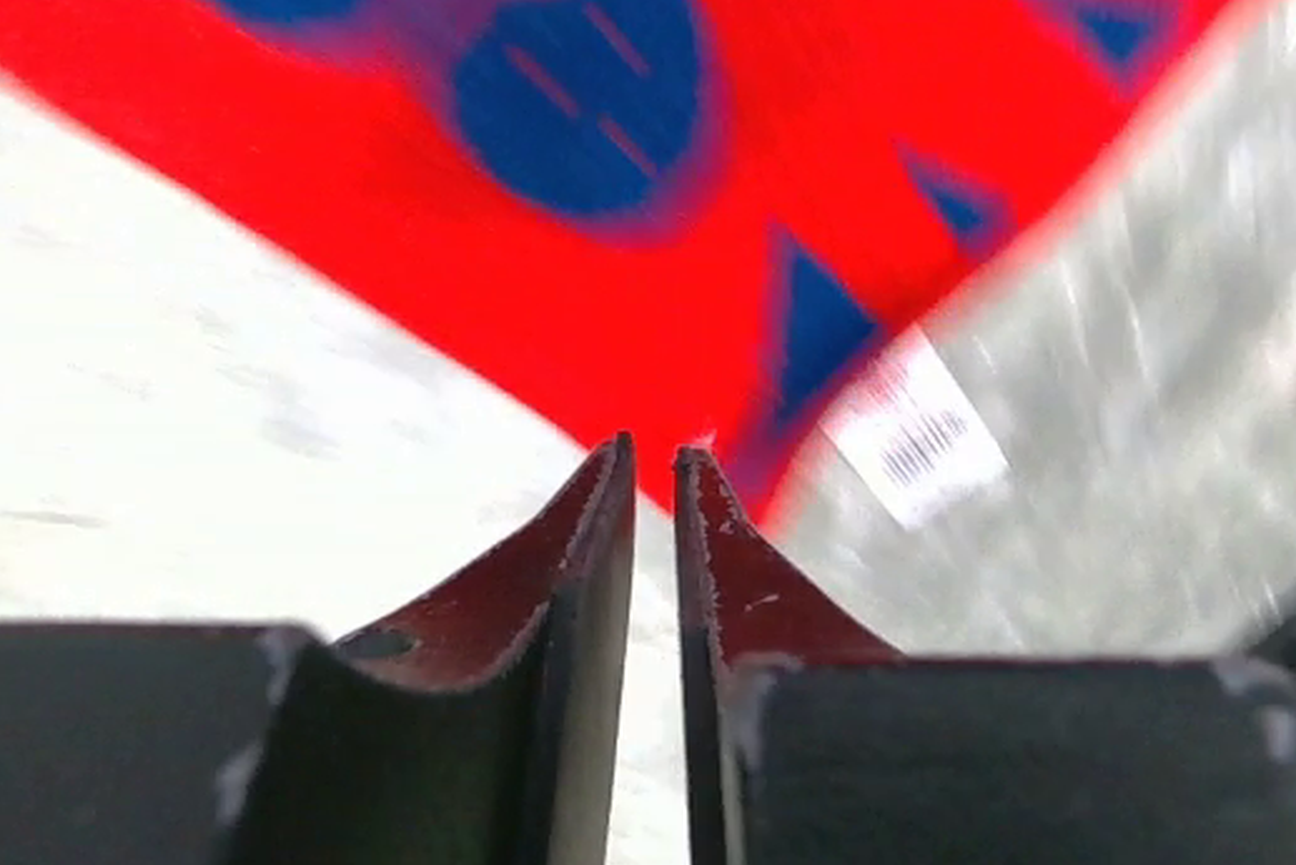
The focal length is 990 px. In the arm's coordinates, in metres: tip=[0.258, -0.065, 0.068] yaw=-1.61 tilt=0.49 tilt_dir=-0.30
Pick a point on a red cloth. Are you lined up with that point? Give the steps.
Red cloth: at (650, 66)
Where the gripper would land: (629, 327)
Error right in the picture ~ 0.005 m
Error up in the picture ~ 0.052 m
Picture right, in the arm's axes = (cos(yaw), sin(yaw)) = (cos(-1.61), sin(-1.61)) = (-0.039, -0.999)
Picture up, in the arm's axes = (-sin(yaw), cos(yaw)) = (0.999, -0.039)
Move = error right * picture right + error up * picture up = 0.005 * (-0.039, -0.999) + 0.052 * (0.999, -0.039) = (0.052, -0.007) m
New position = tip + move = (0.258, -0.065) + (0.052, -0.007) = (0.310, -0.072) m
Length of the move = sqrt(0.052**2 + (-0.007)**2) = 0.052 m
Lined up (within 0.02 m)? 0.052 >= 0.02, so no
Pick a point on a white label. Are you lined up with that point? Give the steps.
White label: at (906, 424)
Where the gripper would land: (629, 327)
Error right in the picture ~ 0.063 m
Error up in the picture ~ -0.029 m
Picture right, in the arm's axes = (cos(yaw), sin(yaw)) = (cos(-1.61), sin(-1.61)) = (-0.039, -0.999)
Picture up, in the arm's axes = (-sin(yaw), cos(yaw)) = (0.999, -0.039)
Move = error right * picture right + error up * picture up = 0.063 * (-0.039, -0.999) + (-0.029) * (0.999, -0.039) = (-0.031, -0.062) m
New position = tip + move = (0.258, -0.065) + (-0.031, -0.062) = (0.227, -0.127) m
Length of the move = sqrt((-0.031)**2 + (-0.062)**2) = 0.069 m
Lined up (within 0.02 m)? 0.069 >= 0.02, so no
